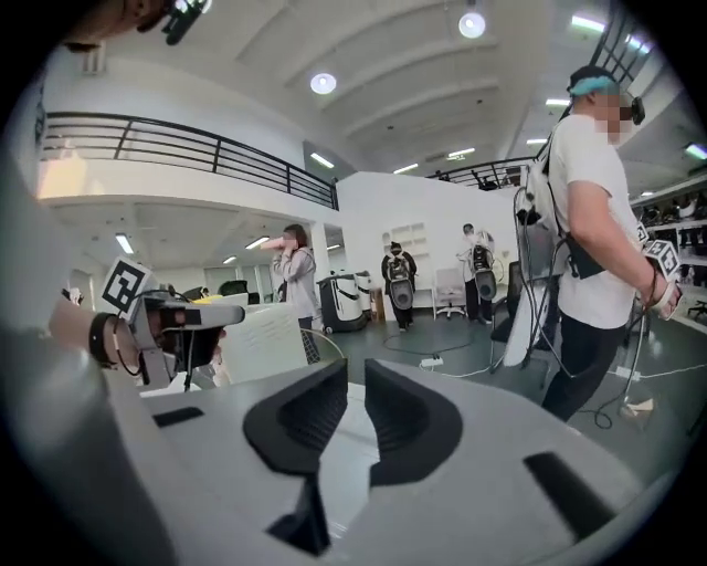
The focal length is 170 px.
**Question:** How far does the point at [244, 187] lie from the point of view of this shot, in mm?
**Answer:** 2194 millimetres

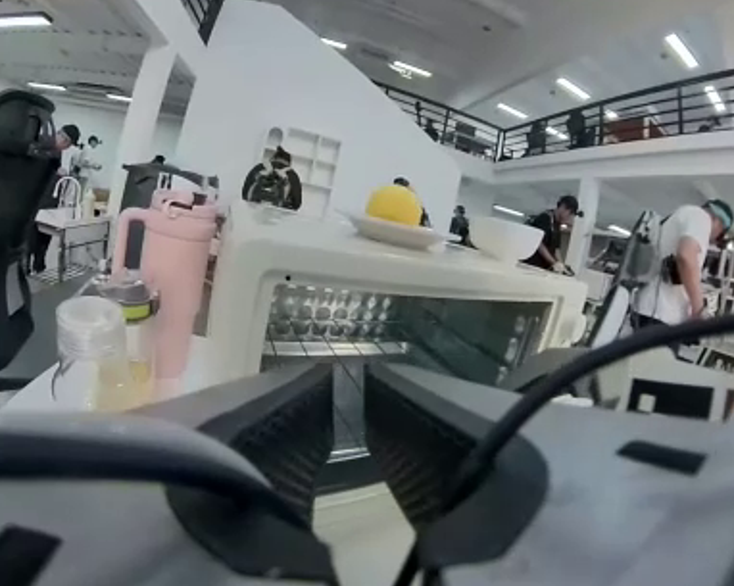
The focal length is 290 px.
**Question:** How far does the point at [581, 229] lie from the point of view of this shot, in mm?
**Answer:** 3540 millimetres

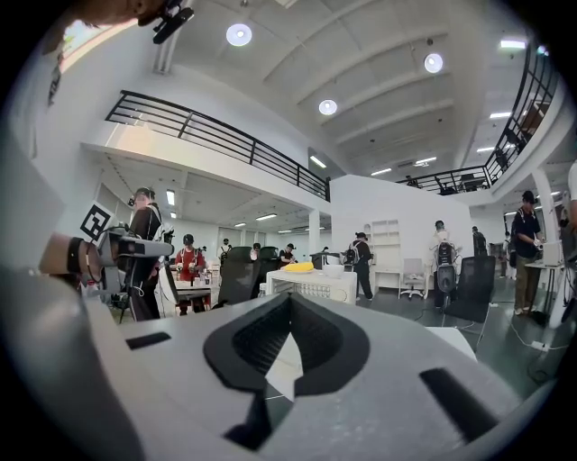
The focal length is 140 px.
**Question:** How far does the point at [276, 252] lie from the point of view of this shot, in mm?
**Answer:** 1731 millimetres

